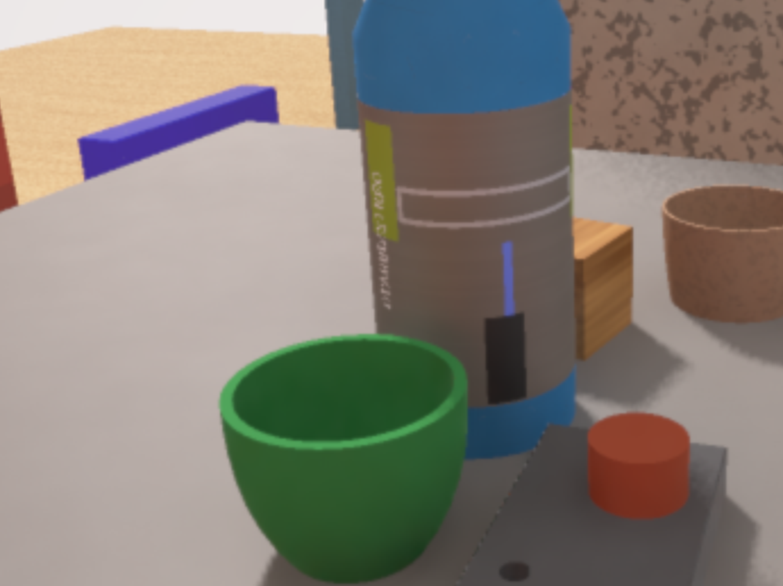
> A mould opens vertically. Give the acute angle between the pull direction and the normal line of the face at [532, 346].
90 deg
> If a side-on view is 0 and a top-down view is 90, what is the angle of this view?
22 deg
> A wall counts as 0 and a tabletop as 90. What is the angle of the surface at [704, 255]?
4 deg
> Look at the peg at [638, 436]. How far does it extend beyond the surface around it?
0.5 inches
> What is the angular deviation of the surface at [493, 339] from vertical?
0 deg
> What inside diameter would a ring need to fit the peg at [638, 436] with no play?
0.9 inches
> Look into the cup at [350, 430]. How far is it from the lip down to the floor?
1.5 inches
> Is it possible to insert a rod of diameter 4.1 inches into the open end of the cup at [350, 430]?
no
